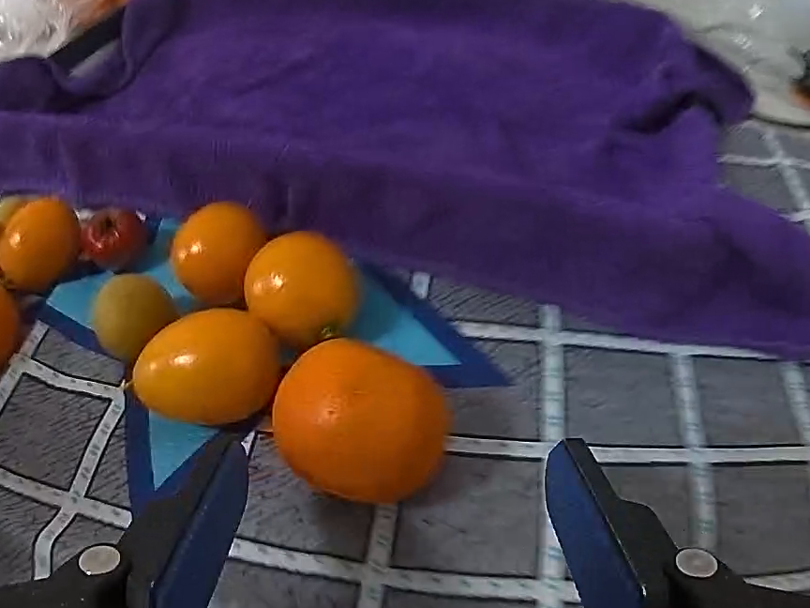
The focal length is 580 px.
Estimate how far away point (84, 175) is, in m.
0.209
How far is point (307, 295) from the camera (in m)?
0.159
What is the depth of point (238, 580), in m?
0.124
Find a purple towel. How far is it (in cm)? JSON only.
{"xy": [501, 136], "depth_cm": 23.3}
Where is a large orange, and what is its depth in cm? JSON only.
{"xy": [360, 420], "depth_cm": 12.5}
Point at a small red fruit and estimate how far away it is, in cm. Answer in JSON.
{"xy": [114, 238], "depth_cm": 18.5}
